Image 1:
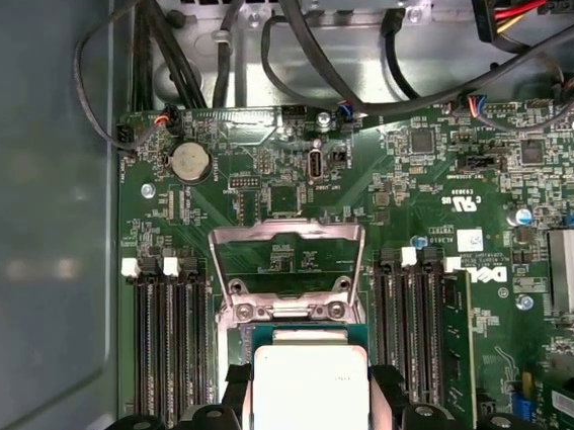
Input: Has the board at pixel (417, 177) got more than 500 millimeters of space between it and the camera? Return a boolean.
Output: False
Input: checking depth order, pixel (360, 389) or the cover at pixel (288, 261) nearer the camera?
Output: Pixel (360, 389)
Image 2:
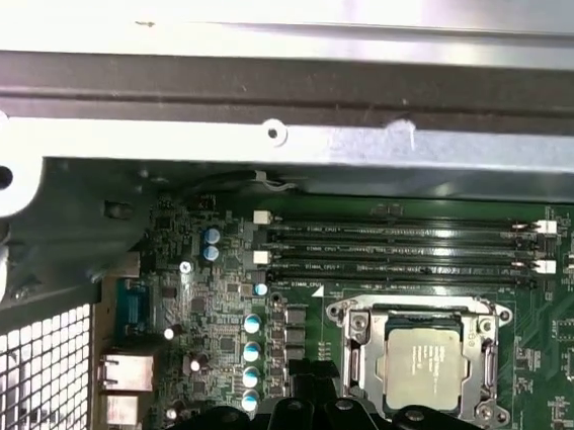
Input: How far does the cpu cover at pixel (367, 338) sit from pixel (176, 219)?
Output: About 122 millimeters
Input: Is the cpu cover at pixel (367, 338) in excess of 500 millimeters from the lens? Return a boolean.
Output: False
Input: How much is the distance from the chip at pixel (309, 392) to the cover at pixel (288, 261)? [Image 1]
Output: About 78 millimeters
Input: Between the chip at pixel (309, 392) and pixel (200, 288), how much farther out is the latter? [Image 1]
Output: About 64 millimeters
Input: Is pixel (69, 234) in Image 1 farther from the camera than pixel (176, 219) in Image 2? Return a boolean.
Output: False
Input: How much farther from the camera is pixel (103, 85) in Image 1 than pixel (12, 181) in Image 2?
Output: 133 millimeters
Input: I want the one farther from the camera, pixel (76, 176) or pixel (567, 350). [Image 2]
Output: Pixel (567, 350)
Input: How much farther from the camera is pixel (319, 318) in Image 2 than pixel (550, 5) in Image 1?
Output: 55 millimeters
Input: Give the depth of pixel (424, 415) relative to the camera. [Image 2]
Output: About 106 millimeters
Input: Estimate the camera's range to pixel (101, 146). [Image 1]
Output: About 202 millimeters
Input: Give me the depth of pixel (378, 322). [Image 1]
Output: About 203 millimeters
